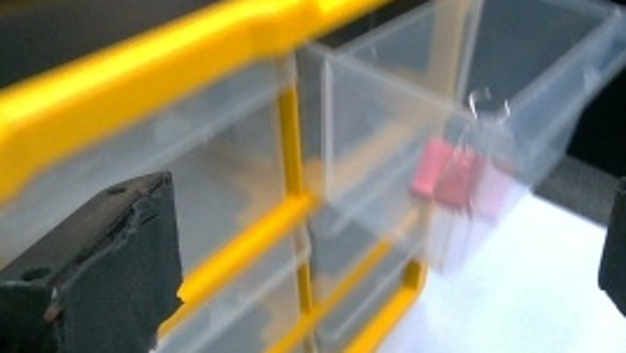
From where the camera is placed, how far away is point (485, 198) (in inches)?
7.42

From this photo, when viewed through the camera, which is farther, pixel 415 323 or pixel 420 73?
pixel 415 323

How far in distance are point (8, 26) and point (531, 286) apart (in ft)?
1.444

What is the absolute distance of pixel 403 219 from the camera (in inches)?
8.24

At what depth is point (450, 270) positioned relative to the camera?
8.21 inches

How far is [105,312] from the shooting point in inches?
2.90

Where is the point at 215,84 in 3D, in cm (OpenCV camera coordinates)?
(-3.2, -3.0, 16.8)

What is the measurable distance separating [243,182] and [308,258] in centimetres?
7.8

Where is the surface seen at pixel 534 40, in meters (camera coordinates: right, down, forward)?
(0.111, -0.068, 0.247)

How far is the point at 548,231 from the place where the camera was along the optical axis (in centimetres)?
50.2

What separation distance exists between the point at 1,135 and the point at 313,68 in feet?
0.354

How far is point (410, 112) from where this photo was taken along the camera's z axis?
174 millimetres

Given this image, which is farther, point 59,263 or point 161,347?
point 161,347

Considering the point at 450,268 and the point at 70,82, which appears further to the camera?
the point at 450,268

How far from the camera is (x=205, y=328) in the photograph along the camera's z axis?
0.711 feet

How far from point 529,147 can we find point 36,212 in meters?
0.145

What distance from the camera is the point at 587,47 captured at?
18.4 centimetres

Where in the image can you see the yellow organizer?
(201, 33)
